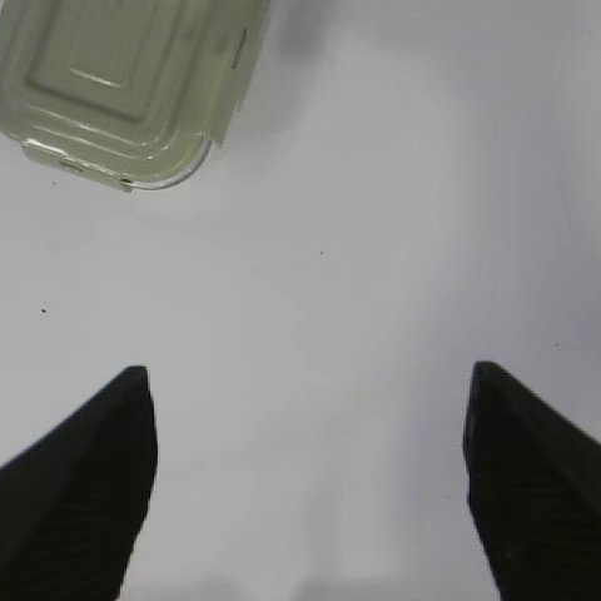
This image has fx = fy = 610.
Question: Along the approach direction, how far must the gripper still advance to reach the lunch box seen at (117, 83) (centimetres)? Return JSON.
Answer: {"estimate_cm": 17.4}

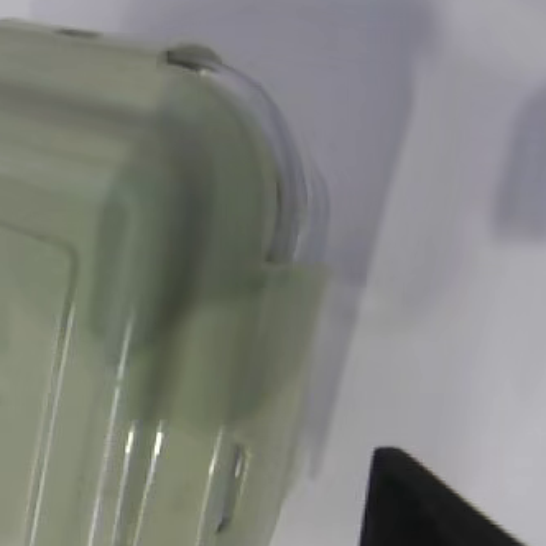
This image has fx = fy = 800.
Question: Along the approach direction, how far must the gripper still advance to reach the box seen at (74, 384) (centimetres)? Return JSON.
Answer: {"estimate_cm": 3.5}

